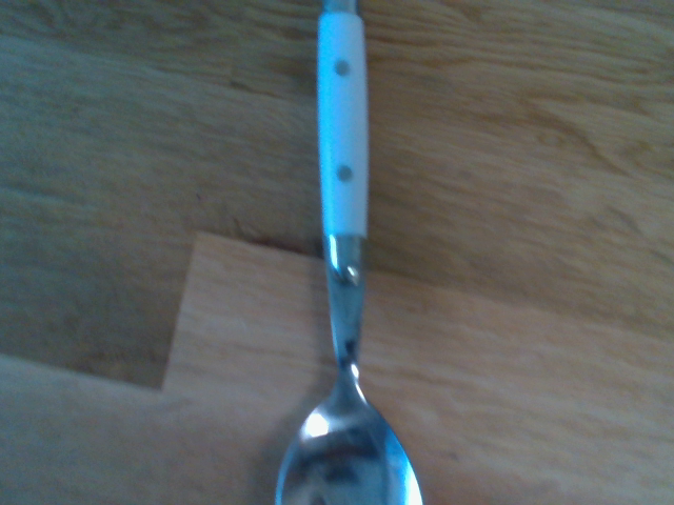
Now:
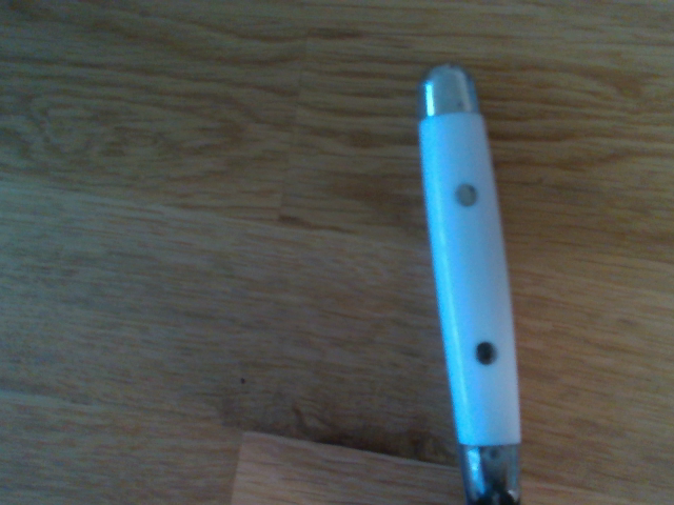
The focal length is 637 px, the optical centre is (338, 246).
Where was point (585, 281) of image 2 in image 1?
[437, 142]
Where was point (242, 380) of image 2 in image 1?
[198, 195]
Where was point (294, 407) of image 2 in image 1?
[234, 215]
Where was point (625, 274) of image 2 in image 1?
[463, 139]
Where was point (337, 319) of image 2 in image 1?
[267, 157]
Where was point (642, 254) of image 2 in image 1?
[476, 126]
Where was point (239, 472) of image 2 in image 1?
[192, 257]
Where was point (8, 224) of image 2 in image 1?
[29, 73]
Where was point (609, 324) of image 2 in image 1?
[450, 171]
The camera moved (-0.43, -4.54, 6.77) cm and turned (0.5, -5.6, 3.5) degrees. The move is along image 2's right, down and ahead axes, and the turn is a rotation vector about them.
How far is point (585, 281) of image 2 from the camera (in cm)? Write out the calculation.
In image 1: (437, 142)
Lens distortion: small
Corrected for the turn = (437, 142) rotated by (-0.5, 5.6, -3.5) degrees = (495, 138)
Disparity in y = 138 - 281 = -143 px
Pixels from centre = 138 - 246 = -108 px
Depth = (focal length * move down - pixels from centre * move ahead) / disparity = (637 * (-4.54) - (-108) * 6.77) / (-143) = (-2891.98 - (-731.16)) / (-143) = -2160.82 / (-143) = 15.1 cm
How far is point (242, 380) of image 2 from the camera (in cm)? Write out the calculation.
In image 1: (198, 195)
Lens distortion: small
Corrected for the turn = (198, 195) rotated by (-0.5, 5.6, -3.5) degrees = (260, 208)
Disparity in y = 208 - 380 = -172 px
Pixels from centre = 208 - 246 = -38 px
Depth = (focal length * move down - pixels from centre * move ahead) / disparity = (637 * (-4.54) - (-38) * 6.77) / (-172) = (-2891.98 - (-257.26)) / (-172) = -2634.72 / (-172) = 15.3 cm
